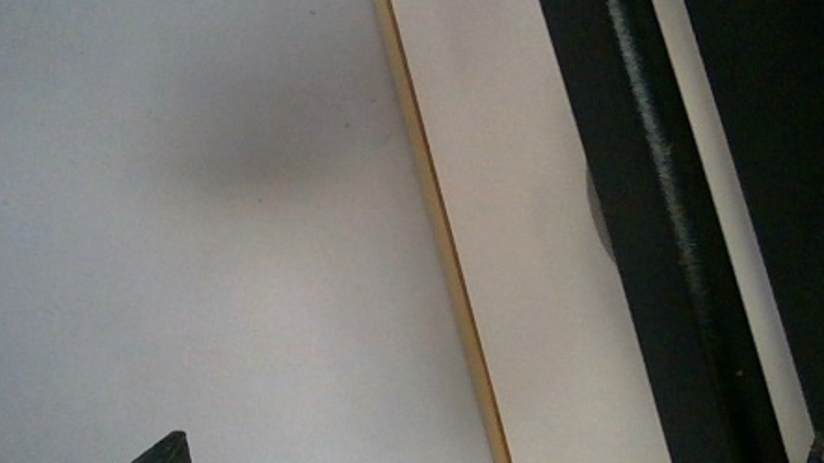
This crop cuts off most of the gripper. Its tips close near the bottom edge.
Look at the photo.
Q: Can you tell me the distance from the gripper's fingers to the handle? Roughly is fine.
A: 3 cm
